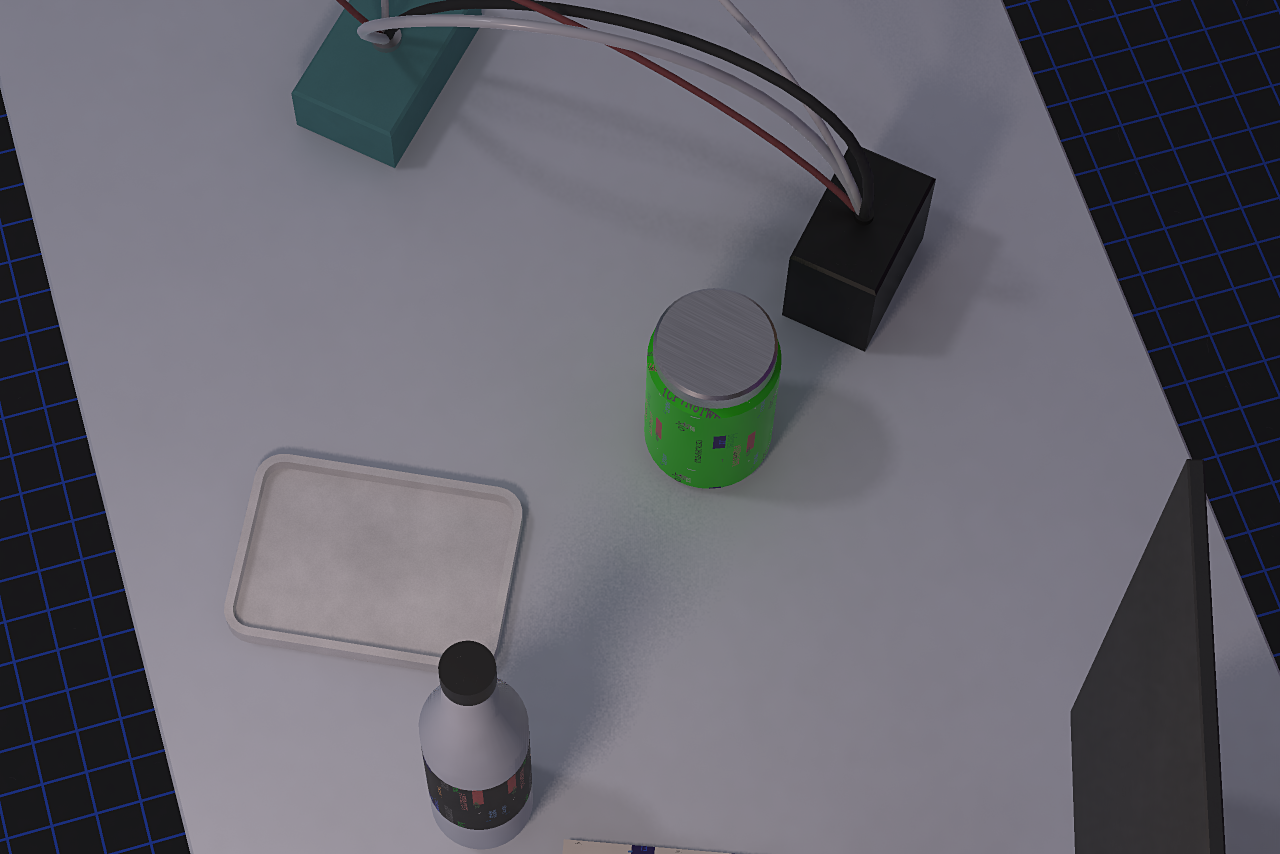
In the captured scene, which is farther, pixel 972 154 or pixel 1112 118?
pixel 1112 118

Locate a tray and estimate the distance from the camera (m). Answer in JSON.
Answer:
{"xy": [371, 562], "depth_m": 1.792}

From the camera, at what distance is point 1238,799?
174.2 centimetres

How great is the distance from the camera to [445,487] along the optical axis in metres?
1.803

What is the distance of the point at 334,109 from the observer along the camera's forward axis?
1875 millimetres

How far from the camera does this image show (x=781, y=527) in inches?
71.21

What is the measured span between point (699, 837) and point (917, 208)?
406 mm

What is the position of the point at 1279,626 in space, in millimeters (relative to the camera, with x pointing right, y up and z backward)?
(579, -181, -2675)

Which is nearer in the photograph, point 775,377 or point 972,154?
point 775,377

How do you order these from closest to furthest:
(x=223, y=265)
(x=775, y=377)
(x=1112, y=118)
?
(x=775, y=377), (x=223, y=265), (x=1112, y=118)

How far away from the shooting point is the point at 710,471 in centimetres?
178.8

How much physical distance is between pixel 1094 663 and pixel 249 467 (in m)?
0.545

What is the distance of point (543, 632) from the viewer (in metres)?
1.778

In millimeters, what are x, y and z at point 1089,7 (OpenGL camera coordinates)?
(448, 418, -2942)

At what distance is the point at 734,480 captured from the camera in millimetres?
1809

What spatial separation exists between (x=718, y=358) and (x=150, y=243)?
0.404 m

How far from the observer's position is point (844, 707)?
1.762 metres

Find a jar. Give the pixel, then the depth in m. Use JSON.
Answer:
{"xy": [711, 388], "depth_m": 1.703}

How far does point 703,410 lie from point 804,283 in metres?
0.142
